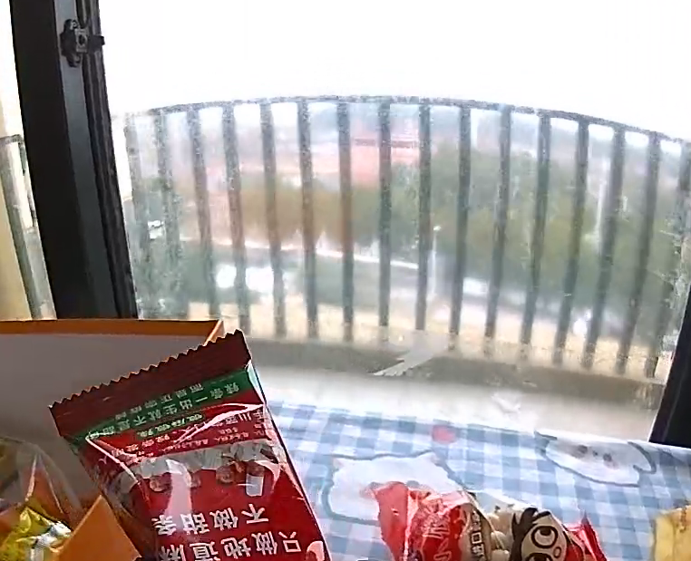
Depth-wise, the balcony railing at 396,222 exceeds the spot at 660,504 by 28.5 centimetres.
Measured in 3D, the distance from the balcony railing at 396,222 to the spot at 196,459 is 54.4 centimetres.
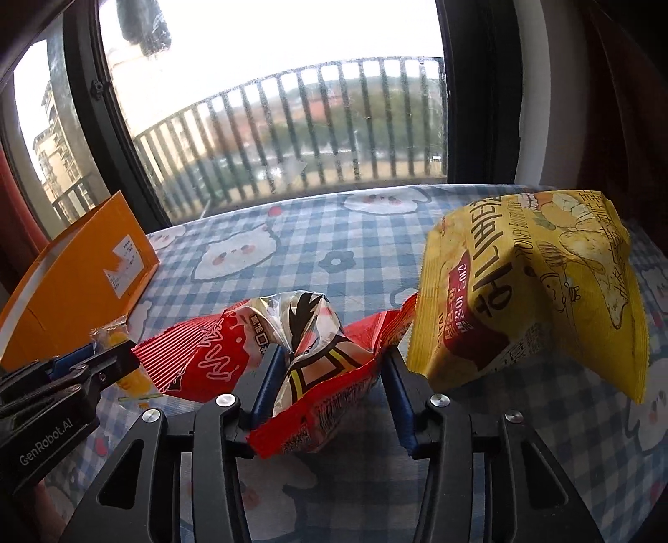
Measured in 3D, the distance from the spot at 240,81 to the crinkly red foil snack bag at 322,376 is 53.6 centimetres.
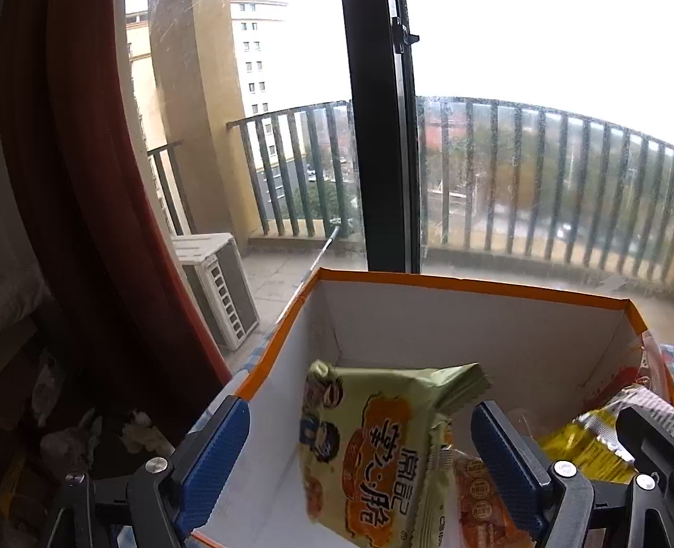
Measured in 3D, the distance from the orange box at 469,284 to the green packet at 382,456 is 18.7 centimetres.
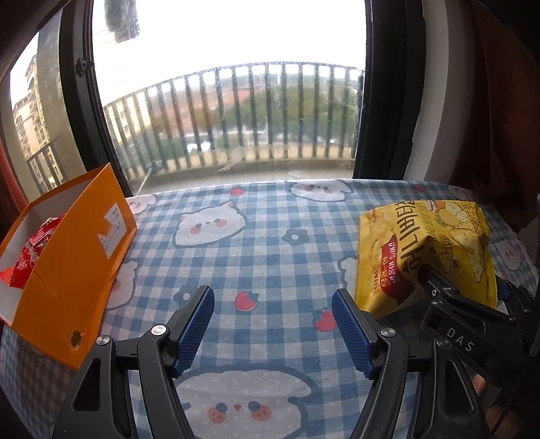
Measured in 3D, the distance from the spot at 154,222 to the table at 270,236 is 18.7 centimetres.
